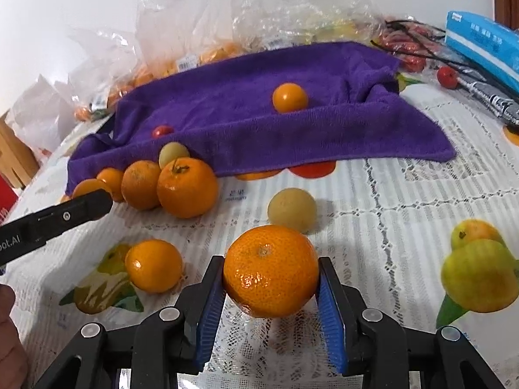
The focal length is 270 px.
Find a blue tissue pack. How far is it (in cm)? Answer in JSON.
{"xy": [473, 29], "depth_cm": 21.7}
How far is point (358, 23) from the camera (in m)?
0.276
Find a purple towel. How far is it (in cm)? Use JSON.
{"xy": [218, 106], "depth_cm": 30.5}
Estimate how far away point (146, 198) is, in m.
0.194
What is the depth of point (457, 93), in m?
0.237
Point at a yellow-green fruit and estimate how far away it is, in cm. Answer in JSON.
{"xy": [293, 206], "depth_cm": 15.0}
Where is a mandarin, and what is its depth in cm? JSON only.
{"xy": [271, 264], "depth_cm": 9.7}
